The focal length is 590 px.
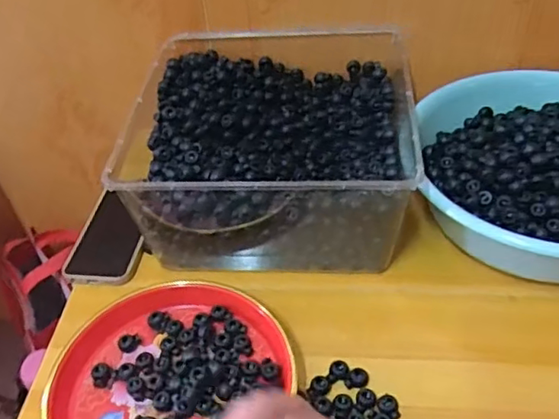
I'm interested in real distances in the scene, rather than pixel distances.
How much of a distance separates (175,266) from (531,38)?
47.1 cm

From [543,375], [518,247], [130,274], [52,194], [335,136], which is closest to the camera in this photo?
[543,375]

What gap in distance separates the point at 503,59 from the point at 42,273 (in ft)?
2.336

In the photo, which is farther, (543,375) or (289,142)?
(289,142)

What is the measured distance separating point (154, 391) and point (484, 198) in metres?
0.362

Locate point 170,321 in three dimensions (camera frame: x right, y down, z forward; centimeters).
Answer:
(-10.8, 11.0, 58.1)

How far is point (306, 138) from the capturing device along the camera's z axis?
70.5 centimetres

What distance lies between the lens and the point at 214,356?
1.804 feet

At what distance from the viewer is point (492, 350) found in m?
0.544

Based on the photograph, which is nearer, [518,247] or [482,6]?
[518,247]

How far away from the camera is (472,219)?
56.1 cm

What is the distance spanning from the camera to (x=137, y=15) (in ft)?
2.266

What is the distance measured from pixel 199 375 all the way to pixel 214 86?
33.6cm

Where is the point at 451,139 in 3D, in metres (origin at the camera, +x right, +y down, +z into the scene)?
(0.190, -0.077, 0.661)

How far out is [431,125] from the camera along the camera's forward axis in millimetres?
663

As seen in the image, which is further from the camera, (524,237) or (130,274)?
(130,274)

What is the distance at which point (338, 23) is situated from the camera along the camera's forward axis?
2.272ft

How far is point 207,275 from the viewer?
63.2 centimetres

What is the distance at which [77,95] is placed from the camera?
801mm

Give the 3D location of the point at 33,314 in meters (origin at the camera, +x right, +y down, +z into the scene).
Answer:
(-0.372, 0.158, 0.885)

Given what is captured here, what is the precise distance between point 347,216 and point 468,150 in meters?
0.169

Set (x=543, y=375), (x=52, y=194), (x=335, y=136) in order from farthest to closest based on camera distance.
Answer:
(x=52, y=194) > (x=335, y=136) > (x=543, y=375)

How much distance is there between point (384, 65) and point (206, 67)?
0.211m
